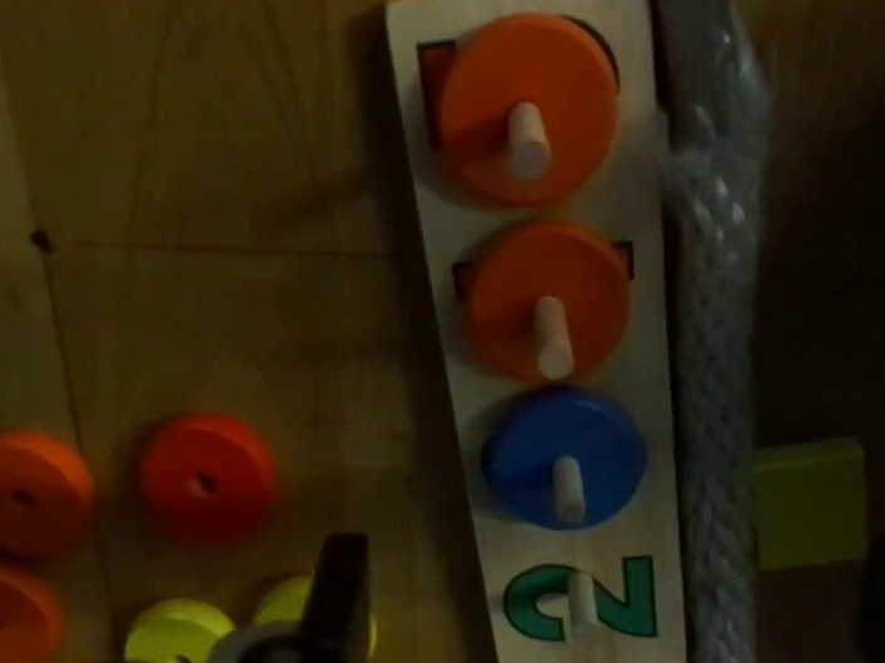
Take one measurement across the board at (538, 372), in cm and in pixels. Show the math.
Physical size ~ 5.4 cm
Edge pixels: (447, 381), (674, 360)
Apparent size = sqrt((674 - 447)**2 + (381 - 360)**2) = 228 px
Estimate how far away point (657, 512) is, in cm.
23.7
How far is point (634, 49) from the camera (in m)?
0.18
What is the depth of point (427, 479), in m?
0.25
